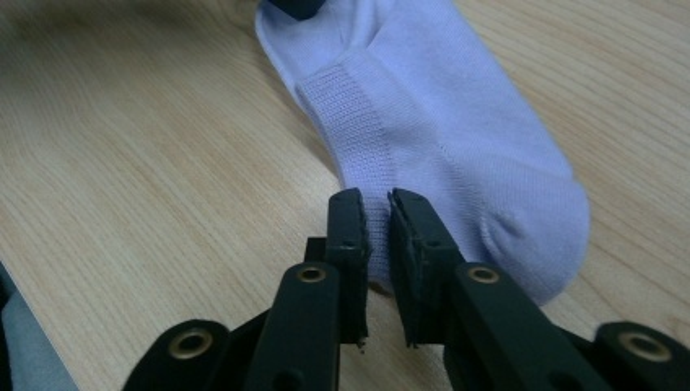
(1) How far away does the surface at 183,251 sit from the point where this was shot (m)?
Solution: Relative to the camera, the surface at 183,251 sits at a depth of 0.115 m.
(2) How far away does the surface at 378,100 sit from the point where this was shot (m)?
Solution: Relative to the camera, the surface at 378,100 sits at a depth of 0.112 m.
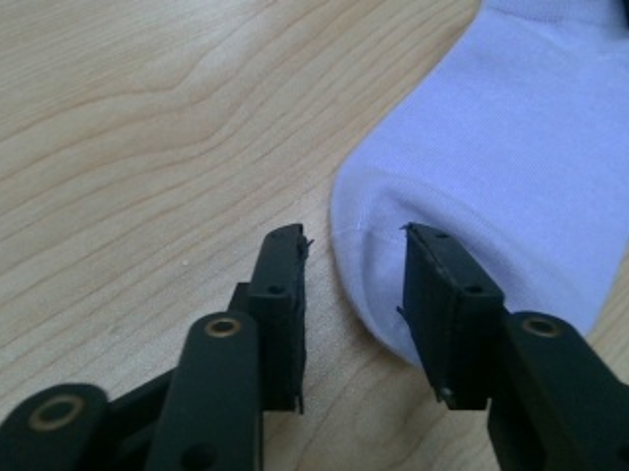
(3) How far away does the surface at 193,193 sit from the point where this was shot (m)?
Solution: Relative to the camera, the surface at 193,193 sits at a depth of 0.126 m.
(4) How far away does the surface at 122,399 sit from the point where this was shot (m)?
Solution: Relative to the camera, the surface at 122,399 sits at a depth of 0.065 m.
